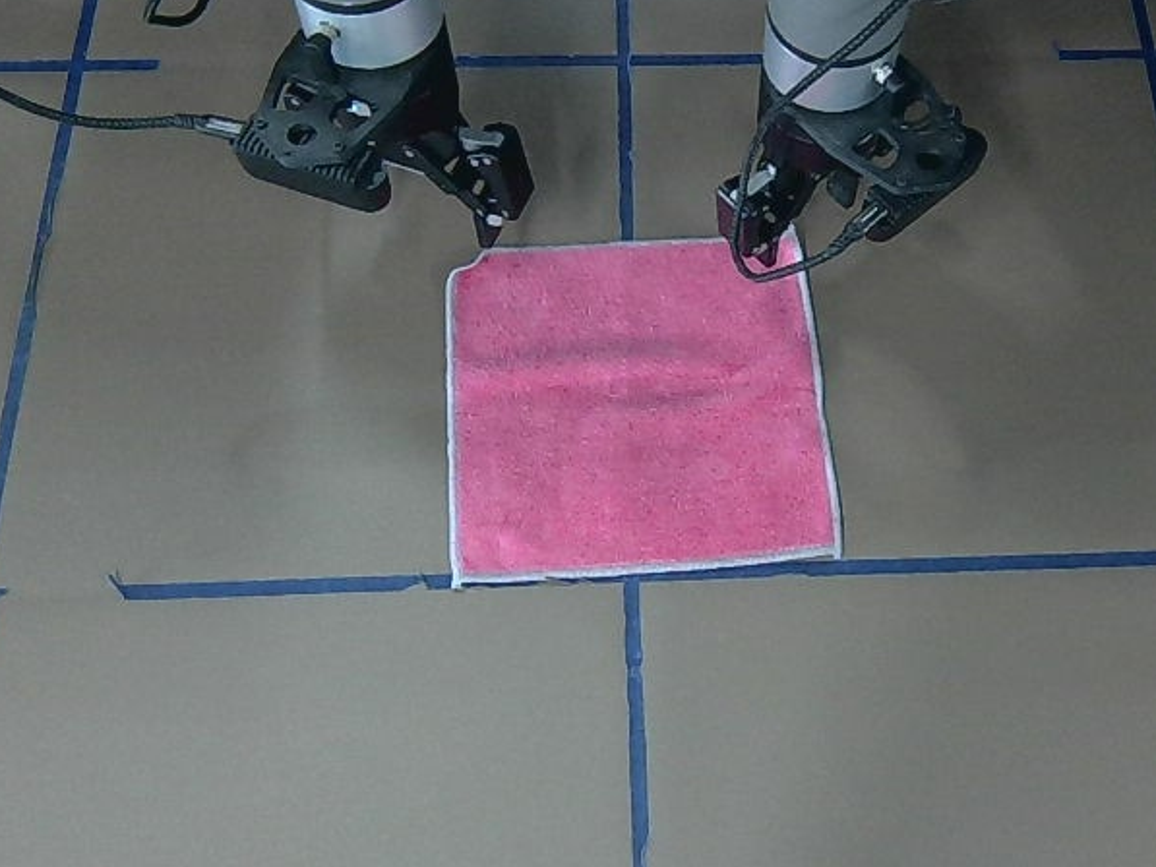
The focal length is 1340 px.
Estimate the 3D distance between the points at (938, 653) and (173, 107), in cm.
65.5
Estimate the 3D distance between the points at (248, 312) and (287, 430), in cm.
9.3
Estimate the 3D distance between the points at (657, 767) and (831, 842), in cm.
11.0
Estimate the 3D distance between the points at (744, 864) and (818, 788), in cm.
6.2
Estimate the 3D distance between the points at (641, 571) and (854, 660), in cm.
14.2
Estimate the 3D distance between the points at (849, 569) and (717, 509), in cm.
9.1
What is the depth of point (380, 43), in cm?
69.9
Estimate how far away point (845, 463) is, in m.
0.871
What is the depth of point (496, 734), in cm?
78.9
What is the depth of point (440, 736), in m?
0.787
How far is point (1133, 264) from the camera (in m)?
0.947
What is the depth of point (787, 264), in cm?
91.7
